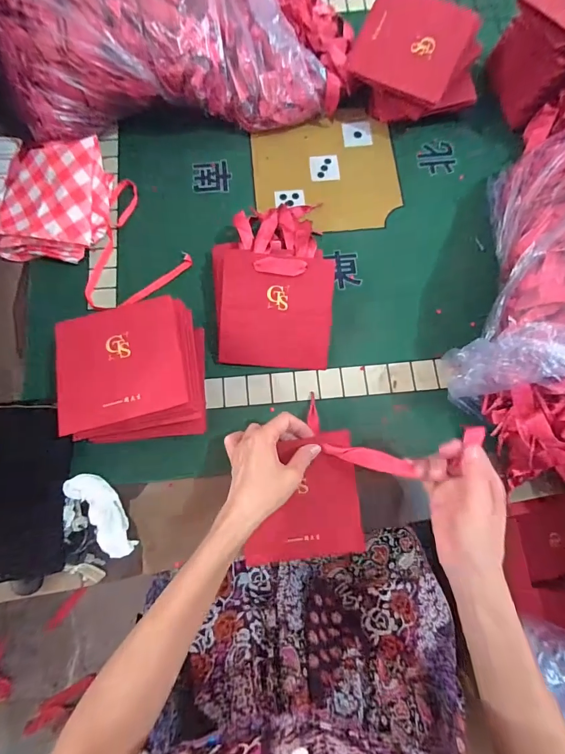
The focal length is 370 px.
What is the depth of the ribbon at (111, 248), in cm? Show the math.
Endpoints: (127, 179), (92, 309)
Actual size: about 18.9 cm
Size in pixels = sqrt((127 - 92)^2 + (309 - 179)^2) = 135 px
Distance from the camera = focal length * actual size / size in pixels = 370 * 18.9 / 135 = 51.8 cm
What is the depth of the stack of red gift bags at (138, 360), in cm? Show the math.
Endpoints: (55, 369), (203, 370)
Actual size: about 17.4 cm
Size in pixels = sqrt((203 - 55)^2 + (370 - 369)^2) = 148 px
Distance from the camera = focal length * actual size / size in pixels = 370 * 17.4 / 148 = 43.5 cm
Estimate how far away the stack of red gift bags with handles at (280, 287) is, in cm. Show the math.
Endpoints: (281, 205), (282, 369)
Actual size: about 21.5 cm
Size in pixels = sqrt((282 - 281)^2 + (369 - 205)^2) = 164 px
Distance from the camera = focal length * actual size / size in pixels = 370 * 21.5 / 164 = 48.5 cm
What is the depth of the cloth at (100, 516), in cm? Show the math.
Endpoints: (77, 474), (130, 553)
Actual size: about 11.1 cm
Size in pixels = sqrt((130 - 77)^2 + (553 - 474)^2) = 95 px
Distance from the camera = focal length * actual size / size in pixels = 370 * 11.1 / 95 = 43.2 cm
